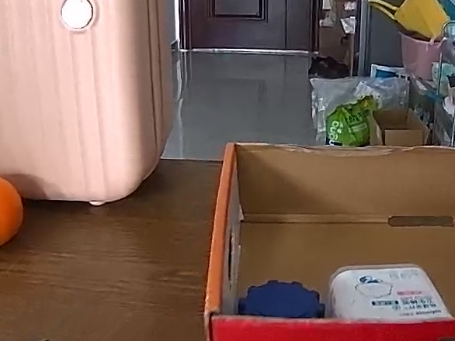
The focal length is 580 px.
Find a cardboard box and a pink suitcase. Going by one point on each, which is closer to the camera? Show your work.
Cardboard box: at (393, 127), depth ≈ 235.2 cm
Pink suitcase: at (43, 15), depth ≈ 42.3 cm
Compare the depths: 42.3 < 235.2
Answer: pink suitcase
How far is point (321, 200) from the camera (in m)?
0.48
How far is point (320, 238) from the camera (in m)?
0.46
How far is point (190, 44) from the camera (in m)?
4.79
